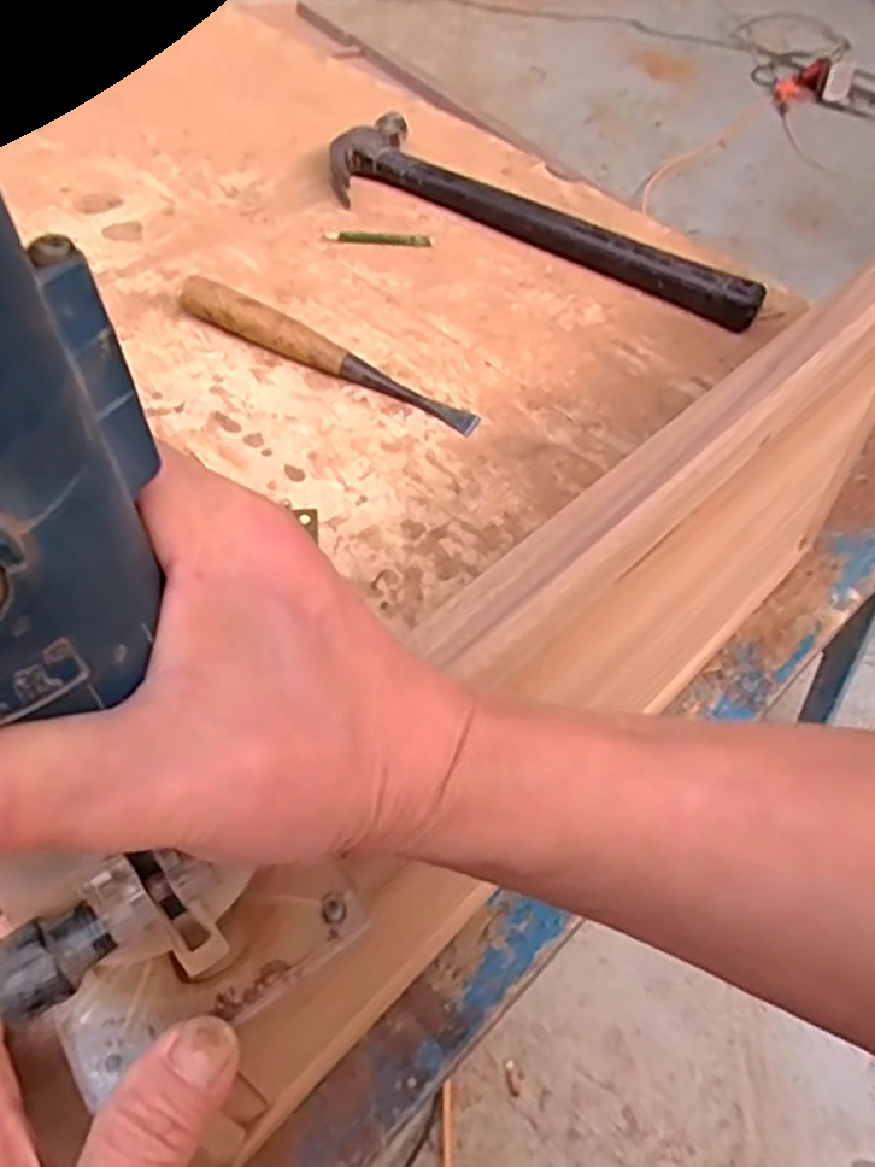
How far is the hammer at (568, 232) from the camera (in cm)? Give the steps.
Opposite edges: (329, 150), (767, 291)
Actual size across the view ≈ 39.6 cm
Apparent size = √((767 − 329)² + (291 − 150)²) = 460 px
Focal length ≈ 820 px
Depth = focal length × actual size ÷ apparent size = 820 × 39.6 ÷ 460 = 70.6 cm
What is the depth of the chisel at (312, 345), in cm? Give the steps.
Opposite edges: (182, 288), (476, 427)
Actual size across the view ≈ 23.2 cm
Apparent size = √((476 − 182)² + (427 − 288)²) = 325 px
Depth = focal length × actual size ÷ apparent size = 820 × 23.2 ÷ 325 = 58.5 cm
